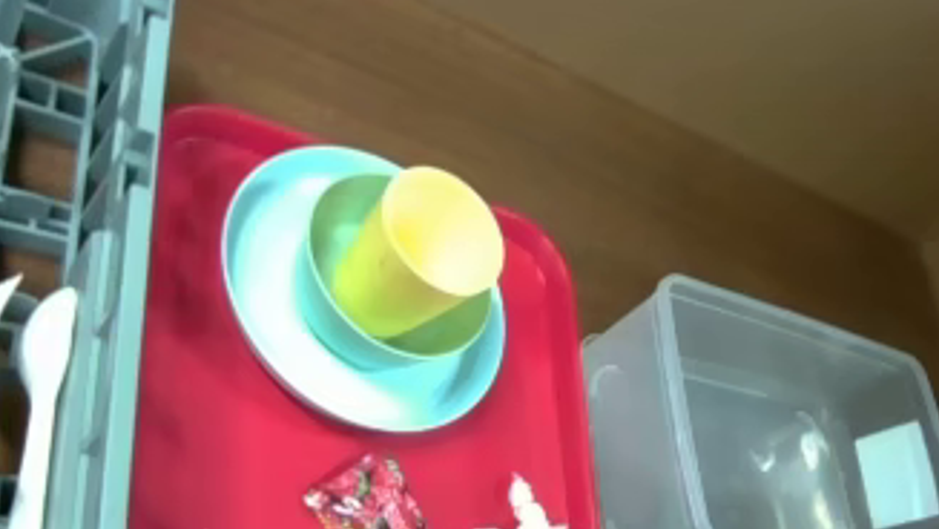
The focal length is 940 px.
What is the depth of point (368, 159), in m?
0.571
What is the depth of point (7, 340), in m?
0.415
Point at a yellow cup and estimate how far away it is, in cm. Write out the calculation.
Pixel: (423, 260)
Edges: (375, 334), (470, 191)
Size in pixels = √((470 − 375)² + (334 − 191)²) = 172 px
Physical size ≈ 9.5 cm
Distance from the camera = focal length × physical size / size in pixels = 940 × 9.5 / 172 = 51.9 cm
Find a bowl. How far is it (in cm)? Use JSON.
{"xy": [440, 337], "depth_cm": 52.8}
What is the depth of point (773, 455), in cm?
76.4
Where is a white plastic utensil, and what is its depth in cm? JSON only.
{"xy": [47, 343], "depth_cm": 39.6}
